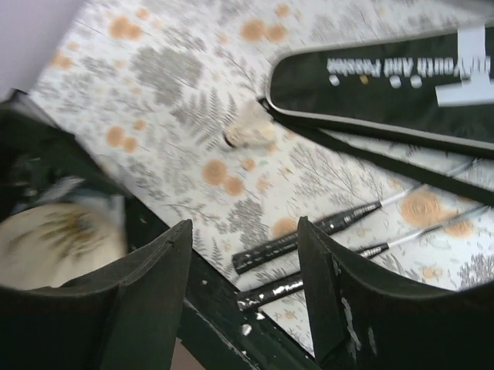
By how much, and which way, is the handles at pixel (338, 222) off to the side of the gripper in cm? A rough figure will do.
12 to the right
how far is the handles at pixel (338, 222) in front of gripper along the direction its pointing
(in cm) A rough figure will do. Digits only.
13
